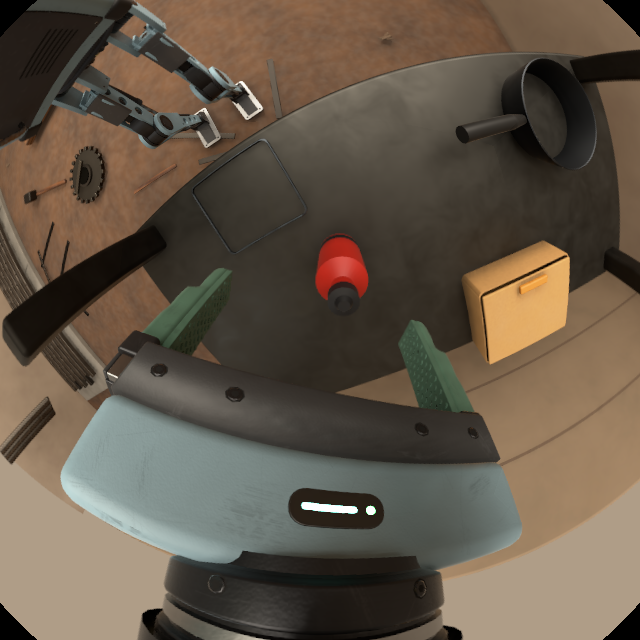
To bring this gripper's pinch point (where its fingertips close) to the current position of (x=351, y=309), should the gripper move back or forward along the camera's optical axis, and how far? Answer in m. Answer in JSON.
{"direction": "forward", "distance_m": 0.098}

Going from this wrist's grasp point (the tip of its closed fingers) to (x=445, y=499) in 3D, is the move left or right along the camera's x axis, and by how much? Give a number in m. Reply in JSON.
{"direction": "right", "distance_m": 0.028}

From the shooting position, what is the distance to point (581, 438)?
1.407ft

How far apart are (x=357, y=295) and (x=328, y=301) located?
0.094 ft

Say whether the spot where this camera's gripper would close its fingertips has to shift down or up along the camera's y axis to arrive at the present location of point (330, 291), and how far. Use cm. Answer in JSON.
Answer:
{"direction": "up", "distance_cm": 2.1}

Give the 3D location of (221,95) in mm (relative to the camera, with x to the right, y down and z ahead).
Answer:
(-320, -728, 566)

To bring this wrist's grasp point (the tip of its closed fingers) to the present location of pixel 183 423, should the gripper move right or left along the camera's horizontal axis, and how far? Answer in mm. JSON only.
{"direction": "left", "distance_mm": 29}

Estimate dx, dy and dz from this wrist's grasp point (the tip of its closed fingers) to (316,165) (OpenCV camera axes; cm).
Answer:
(-0.5, -20.4, 15.5)

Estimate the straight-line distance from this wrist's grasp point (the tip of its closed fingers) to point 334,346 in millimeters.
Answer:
327

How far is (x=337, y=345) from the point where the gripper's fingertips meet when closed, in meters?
0.33

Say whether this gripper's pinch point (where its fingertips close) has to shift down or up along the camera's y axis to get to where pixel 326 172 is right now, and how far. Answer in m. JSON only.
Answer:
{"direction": "up", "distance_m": 0.195}

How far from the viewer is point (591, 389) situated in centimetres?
50.0

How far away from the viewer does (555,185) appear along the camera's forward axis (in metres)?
0.27

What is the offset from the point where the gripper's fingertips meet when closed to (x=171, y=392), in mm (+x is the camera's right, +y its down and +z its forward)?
(-35, 23, -101)

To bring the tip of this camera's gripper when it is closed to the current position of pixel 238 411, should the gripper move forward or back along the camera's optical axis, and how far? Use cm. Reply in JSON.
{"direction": "back", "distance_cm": 9.9}

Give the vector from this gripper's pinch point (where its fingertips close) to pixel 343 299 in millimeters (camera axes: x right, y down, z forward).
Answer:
(21, -13, 86)

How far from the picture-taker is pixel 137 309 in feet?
4.74

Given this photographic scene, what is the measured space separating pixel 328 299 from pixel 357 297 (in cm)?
2.8

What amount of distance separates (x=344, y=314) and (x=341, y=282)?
3.2cm

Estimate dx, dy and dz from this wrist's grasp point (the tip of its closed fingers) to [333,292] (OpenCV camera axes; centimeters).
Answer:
(1.2, -1.9, 9.0)
